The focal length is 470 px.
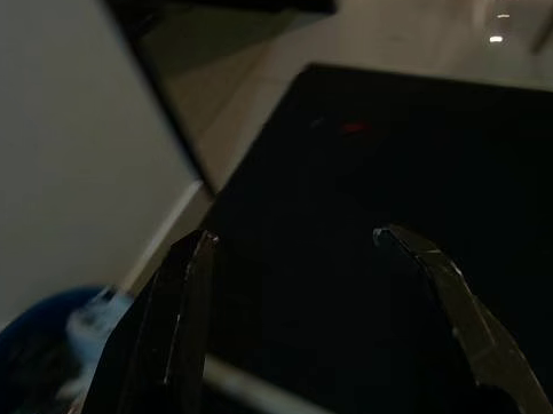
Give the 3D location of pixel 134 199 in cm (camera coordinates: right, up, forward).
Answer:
(-27.3, 1.4, 89.4)

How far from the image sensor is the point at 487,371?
70 millimetres

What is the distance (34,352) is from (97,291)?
0.120 meters

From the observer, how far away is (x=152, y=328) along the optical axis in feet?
0.249

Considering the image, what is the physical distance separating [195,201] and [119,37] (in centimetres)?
41.3

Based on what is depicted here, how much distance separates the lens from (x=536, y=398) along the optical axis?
2.66 inches

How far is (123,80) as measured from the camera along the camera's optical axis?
79.1cm

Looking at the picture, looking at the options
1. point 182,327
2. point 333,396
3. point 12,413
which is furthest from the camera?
point 333,396

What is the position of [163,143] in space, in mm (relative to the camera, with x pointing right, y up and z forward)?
(-224, 125, 914)

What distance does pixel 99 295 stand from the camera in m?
0.715

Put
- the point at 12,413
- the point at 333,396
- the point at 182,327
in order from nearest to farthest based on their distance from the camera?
the point at 182,327, the point at 12,413, the point at 333,396

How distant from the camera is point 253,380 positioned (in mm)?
871

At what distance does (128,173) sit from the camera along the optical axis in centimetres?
86.0

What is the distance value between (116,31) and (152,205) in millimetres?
347

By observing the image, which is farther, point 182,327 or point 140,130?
point 140,130

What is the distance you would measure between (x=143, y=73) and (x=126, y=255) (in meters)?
0.354

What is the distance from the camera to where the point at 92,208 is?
31.86 inches

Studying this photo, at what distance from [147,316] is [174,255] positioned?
0.69 inches

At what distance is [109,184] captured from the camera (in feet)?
2.714

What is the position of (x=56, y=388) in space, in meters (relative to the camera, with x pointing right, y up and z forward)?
(-0.321, -0.265, 0.688)

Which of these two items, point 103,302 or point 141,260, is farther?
point 141,260
